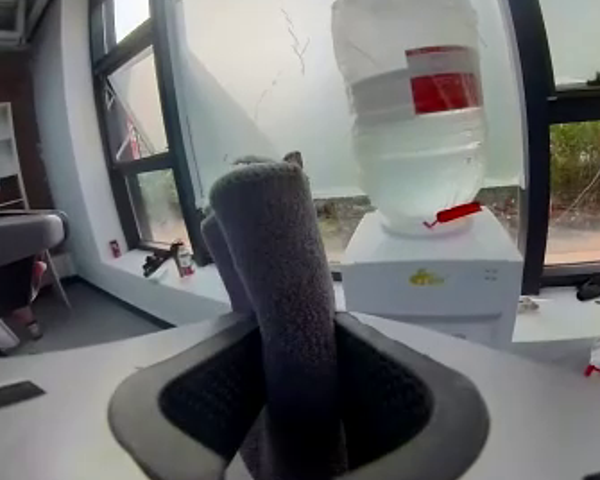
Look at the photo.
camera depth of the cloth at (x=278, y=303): 91 millimetres
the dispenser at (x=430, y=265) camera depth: 414 millimetres
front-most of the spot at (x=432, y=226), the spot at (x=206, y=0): The spot at (x=432, y=226)
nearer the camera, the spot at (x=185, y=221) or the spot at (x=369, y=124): The spot at (x=369, y=124)
